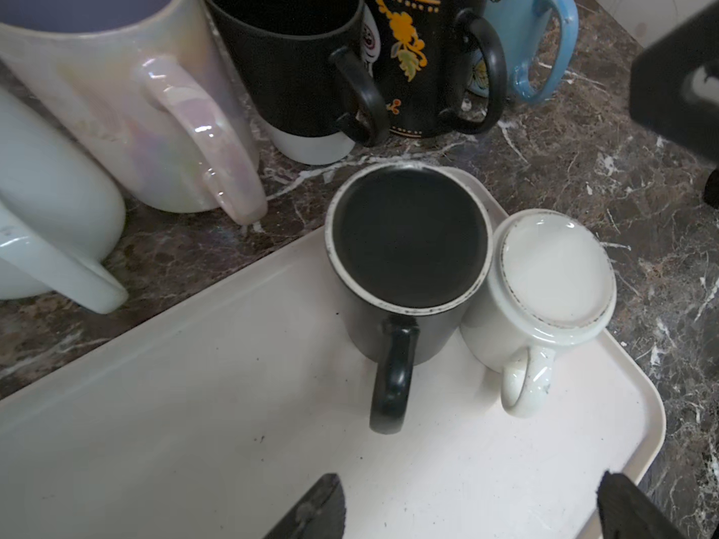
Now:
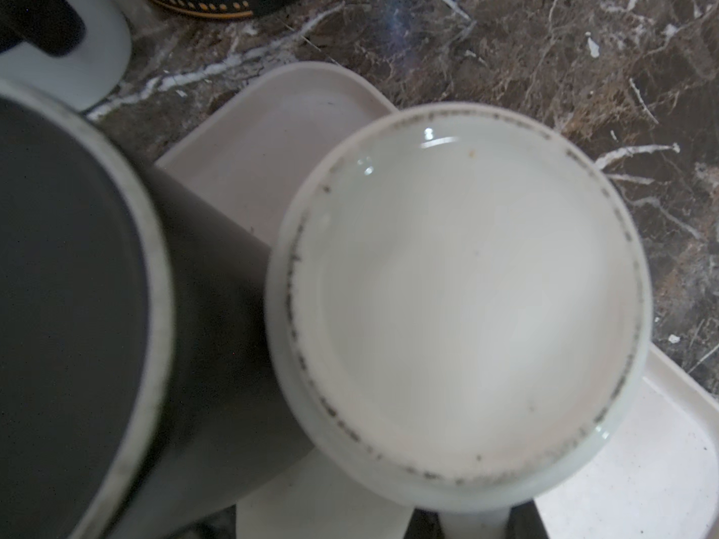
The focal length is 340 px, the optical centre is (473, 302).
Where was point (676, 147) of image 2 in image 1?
[629, 247]
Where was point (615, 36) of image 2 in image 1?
[601, 187]
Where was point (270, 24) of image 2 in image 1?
[426, 143]
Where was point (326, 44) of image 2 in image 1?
[454, 159]
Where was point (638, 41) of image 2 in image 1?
[612, 191]
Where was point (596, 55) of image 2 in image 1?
[590, 194]
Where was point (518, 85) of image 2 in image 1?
[550, 200]
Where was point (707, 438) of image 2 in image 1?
[639, 397]
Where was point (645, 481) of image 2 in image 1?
[605, 413]
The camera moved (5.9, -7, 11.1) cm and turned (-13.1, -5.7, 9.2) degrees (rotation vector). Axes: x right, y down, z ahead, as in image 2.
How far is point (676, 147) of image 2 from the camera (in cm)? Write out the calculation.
In image 1: (629, 247)
Lens distortion: small, but non-square pixels can throw off triangulation
Depth by eye ≈ 17.7 cm
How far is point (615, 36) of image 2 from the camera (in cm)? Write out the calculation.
In image 1: (601, 187)
Lens distortion: small, but non-square pixels can throw off triangulation
Depth by eye ≈ 18.5 cm
